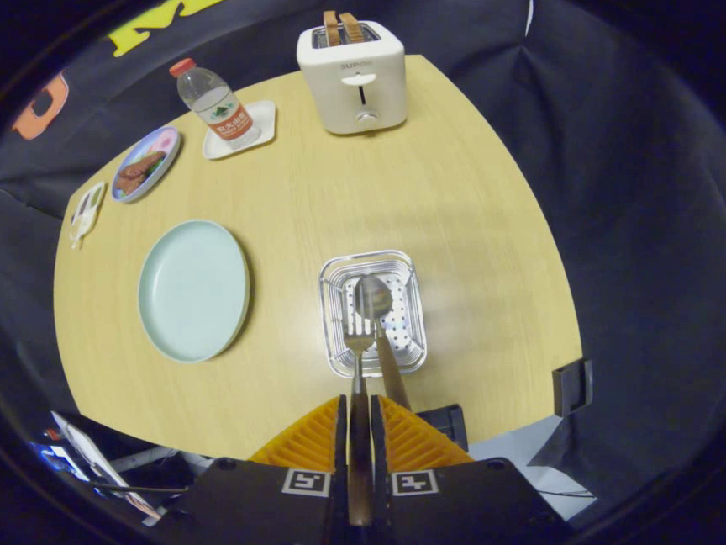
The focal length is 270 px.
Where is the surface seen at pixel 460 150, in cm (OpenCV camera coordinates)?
(13.9, -20.5, 33.7)

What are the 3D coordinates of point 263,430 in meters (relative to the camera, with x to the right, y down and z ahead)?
(-0.127, 0.227, 0.269)

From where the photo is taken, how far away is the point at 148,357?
0.306m

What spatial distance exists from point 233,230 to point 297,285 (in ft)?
0.445

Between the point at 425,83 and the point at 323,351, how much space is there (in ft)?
1.788

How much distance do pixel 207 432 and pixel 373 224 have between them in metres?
0.407

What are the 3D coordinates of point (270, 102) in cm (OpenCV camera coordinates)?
(-17.6, -37.5, 39.2)

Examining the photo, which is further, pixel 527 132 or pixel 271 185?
pixel 527 132

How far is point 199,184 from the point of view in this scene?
1.210 feet

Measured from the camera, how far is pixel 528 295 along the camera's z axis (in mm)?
283

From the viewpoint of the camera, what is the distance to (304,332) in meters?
0.301

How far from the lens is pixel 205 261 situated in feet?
1.074

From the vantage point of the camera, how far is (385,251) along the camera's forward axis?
311 mm

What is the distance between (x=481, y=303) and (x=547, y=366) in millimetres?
132

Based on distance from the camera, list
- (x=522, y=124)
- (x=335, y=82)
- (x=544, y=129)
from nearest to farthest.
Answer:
1. (x=335, y=82)
2. (x=544, y=129)
3. (x=522, y=124)

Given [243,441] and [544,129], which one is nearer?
[243,441]

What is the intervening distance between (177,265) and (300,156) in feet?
0.843

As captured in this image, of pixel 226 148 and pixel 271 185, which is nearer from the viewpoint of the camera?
pixel 271 185

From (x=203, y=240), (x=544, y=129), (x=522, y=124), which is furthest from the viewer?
(x=522, y=124)

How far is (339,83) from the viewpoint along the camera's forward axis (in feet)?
0.769

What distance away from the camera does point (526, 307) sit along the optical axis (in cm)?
28.0

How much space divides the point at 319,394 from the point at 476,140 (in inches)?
17.96

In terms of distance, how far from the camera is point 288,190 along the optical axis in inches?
13.65
